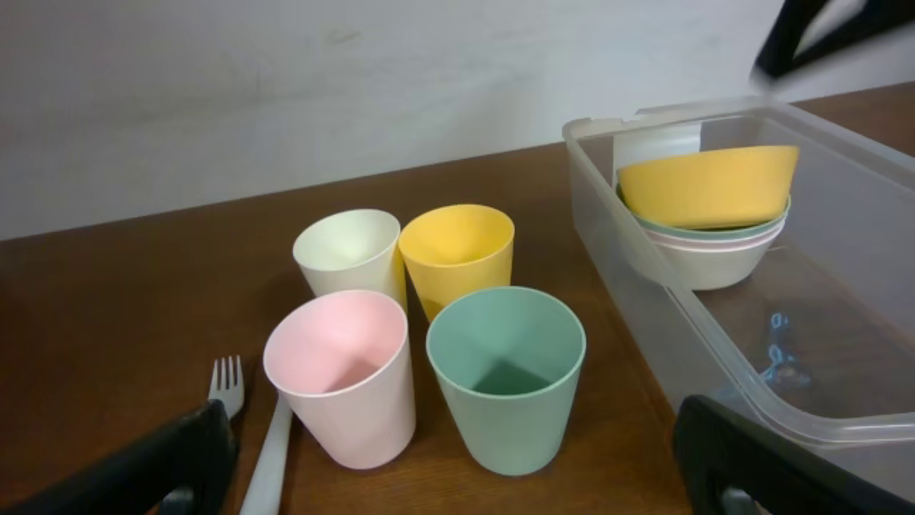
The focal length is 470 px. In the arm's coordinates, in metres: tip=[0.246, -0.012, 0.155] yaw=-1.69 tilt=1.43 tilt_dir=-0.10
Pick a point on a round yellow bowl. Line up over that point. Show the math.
Round yellow bowl: at (716, 188)
Going straight down, the gripper lands: below the image
Error right in the image ~ 0.161 m
Error up in the image ~ 0.216 m
Image right, in the arm's axes = (cos(yaw), sin(yaw)) = (cos(-1.69), sin(-1.69)) = (-0.119, -0.993)
Image up, in the arm's axes = (-sin(yaw), cos(yaw)) = (0.993, -0.119)
Move = error right * image right + error up * image up = 0.161 * (-0.119, -0.993) + 0.216 * (0.993, -0.119) = (0.195, -0.186) m
New position = tip + move = (0.246, -0.012) + (0.195, -0.186) = (0.441, -0.198) m
Distance to move = sqrt(0.195**2 + (-0.186)**2) = 0.269 m
Lined up before moving (within 0.02 m)? 0.269 >= 0.02, so no
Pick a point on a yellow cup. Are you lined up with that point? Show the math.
Yellow cup: at (459, 236)
Going straight down, the gripper lands: below the image
Error right in the image ~ -0.012 m
Error up in the image ~ 0.235 m
Image right, in the arm's axes = (cos(yaw), sin(yaw)) = (cos(-1.69), sin(-1.69)) = (-0.119, -0.993)
Image up, in the arm's axes = (-sin(yaw), cos(yaw)) = (0.993, -0.119)
Move = error right * image right + error up * image up = -0.012 * (-0.119, -0.993) + 0.235 * (0.993, -0.119) = (0.235, -0.016) m
New position = tip + move = (0.246, -0.012) + (0.235, -0.016) = (0.481, -0.028) m
Distance to move = sqrt(0.235**2 + (-0.016)**2) = 0.236 m
Lined up (within 0.02 m)? 0.236 >= 0.02, so no
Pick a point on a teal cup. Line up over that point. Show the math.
Teal cup: at (506, 334)
Going straight down, the gripper lands: below the image
Error right in the image ~ 0.015 m
Error up in the image ~ 0.138 m
Image right, in the arm's axes = (cos(yaw), sin(yaw)) = (cos(-1.69), sin(-1.69)) = (-0.119, -0.993)
Image up, in the arm's axes = (-sin(yaw), cos(yaw)) = (0.993, -0.119)
Move = error right * image right + error up * image up = 0.015 * (-0.119, -0.993) + 0.138 * (0.993, -0.119) = (0.135, -0.031) m
New position = tip + move = (0.246, -0.012) + (0.135, -0.031) = (0.381, -0.043) m
Distance to move = sqrt(0.135**2 + (-0.031)**2) = 0.139 m
Lined up before moving (within 0.02 m)? 0.139 >= 0.02, so no
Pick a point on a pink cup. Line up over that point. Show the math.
Pink cup: at (338, 345)
Going straight down, the gripper lands: below the image
Error right in the image ~ -0.088 m
Error up in the image ~ 0.144 m
Image right, in the arm's axes = (cos(yaw), sin(yaw)) = (cos(-1.69), sin(-1.69)) = (-0.119, -0.993)
Image up, in the arm's axes = (-sin(yaw), cos(yaw)) = (0.993, -0.119)
Move = error right * image right + error up * image up = -0.088 * (-0.119, -0.993) + 0.144 * (0.993, -0.119) = (0.153, 0.070) m
New position = tip + move = (0.246, -0.012) + (0.153, 0.070) = (0.399, 0.058) m
Distance to move = sqrt(0.153**2 + 0.070**2) = 0.168 m
Lined up before moving (within 0.02 m)? 0.168 >= 0.02, so no
